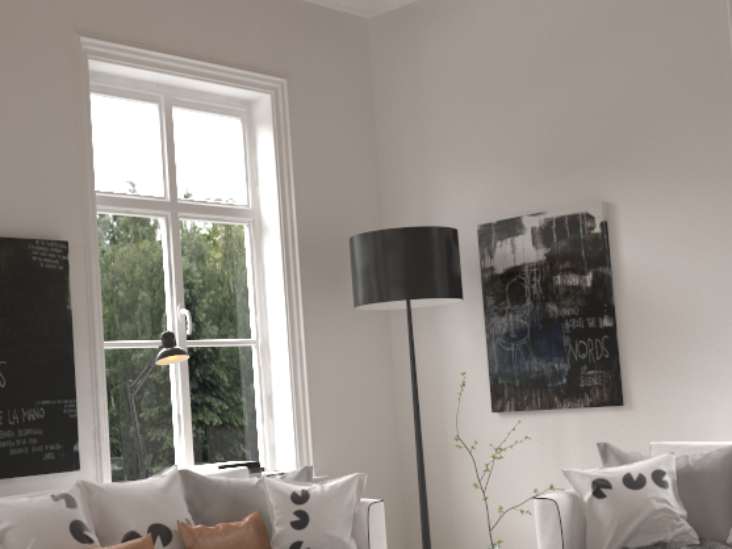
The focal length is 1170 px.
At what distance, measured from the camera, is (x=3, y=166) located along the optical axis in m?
4.46

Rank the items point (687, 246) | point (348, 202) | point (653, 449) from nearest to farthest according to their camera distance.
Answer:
point (653, 449)
point (687, 246)
point (348, 202)

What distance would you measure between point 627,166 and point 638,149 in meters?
0.09

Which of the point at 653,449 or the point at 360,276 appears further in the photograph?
the point at 360,276

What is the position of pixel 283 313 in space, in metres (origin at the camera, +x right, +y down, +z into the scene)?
(-0.40, 0.19, 5.56)

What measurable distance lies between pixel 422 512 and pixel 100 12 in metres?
2.59

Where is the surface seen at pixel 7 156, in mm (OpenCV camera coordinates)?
(-1391, -456, 4482)

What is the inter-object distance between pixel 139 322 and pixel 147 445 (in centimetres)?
54

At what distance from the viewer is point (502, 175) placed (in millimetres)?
5619

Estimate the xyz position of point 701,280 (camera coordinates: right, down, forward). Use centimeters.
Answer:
(140, 3, 493)

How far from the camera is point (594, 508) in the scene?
4.08 metres

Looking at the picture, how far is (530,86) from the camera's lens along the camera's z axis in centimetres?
553

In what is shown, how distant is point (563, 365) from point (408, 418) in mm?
986

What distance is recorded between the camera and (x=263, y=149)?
5683 millimetres

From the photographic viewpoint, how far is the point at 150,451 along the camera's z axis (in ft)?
16.6

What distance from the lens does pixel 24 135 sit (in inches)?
179

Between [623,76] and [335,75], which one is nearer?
[623,76]

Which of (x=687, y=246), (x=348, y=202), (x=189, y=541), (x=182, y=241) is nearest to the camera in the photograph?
(x=189, y=541)

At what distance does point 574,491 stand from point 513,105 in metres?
2.12

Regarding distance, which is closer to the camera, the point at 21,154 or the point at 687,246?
the point at 21,154

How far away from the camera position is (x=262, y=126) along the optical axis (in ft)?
18.7

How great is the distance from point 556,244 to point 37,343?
2.36 meters

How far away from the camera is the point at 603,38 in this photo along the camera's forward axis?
17.3 feet
